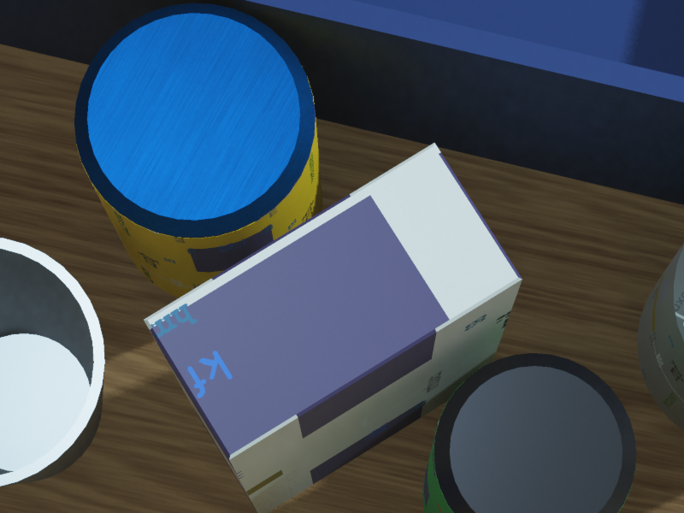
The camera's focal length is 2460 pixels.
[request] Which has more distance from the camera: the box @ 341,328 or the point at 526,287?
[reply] Comparing the box @ 341,328 and the point at 526,287, the more distant object is the point at 526,287.
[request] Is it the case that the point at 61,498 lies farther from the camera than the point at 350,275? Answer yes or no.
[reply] yes
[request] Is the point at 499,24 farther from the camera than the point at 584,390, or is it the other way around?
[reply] Measured from the camera, the farther of the point at 499,24 and the point at 584,390 is the point at 499,24.
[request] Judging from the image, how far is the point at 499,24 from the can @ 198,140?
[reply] The distance from the point at 499,24 to the can @ 198,140 is 16.3 cm.
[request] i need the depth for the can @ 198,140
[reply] The image puts the can @ 198,140 at a depth of 66.9 cm.
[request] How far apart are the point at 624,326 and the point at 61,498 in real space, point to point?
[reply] The 3D distance between the point at 624,326 and the point at 61,498 comes to 18.6 cm.
